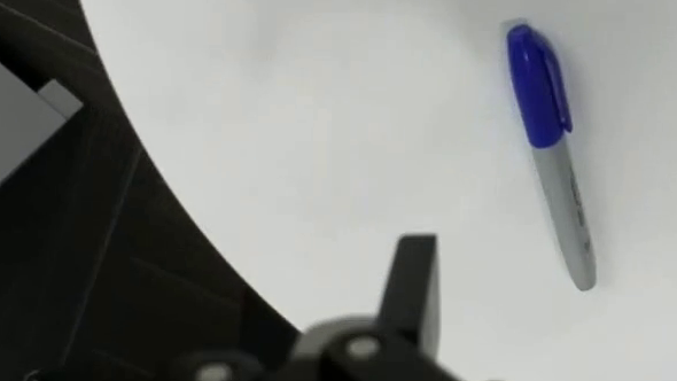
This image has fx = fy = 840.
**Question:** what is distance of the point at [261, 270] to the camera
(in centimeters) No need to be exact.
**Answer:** I'd estimate 47 centimeters.

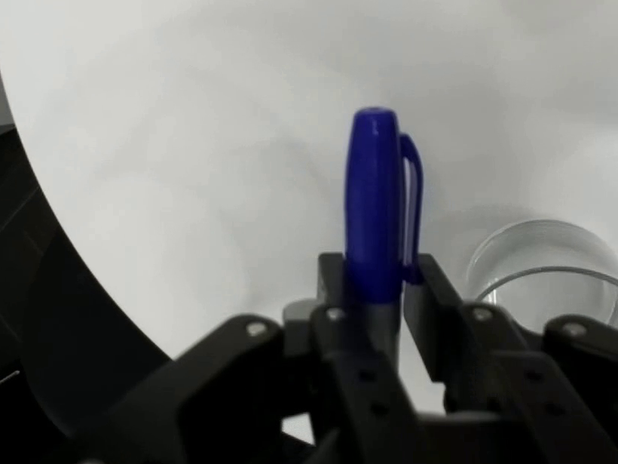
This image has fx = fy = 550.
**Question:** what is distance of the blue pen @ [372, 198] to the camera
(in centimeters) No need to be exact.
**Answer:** I'd estimate 15 centimeters.

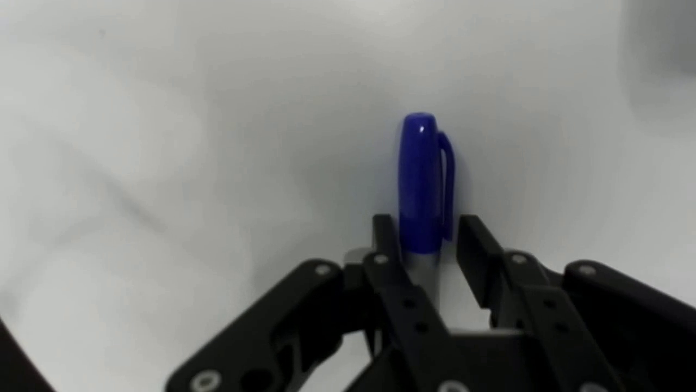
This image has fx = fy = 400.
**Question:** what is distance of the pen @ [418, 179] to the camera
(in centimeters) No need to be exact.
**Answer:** I'd estimate 15 centimeters.

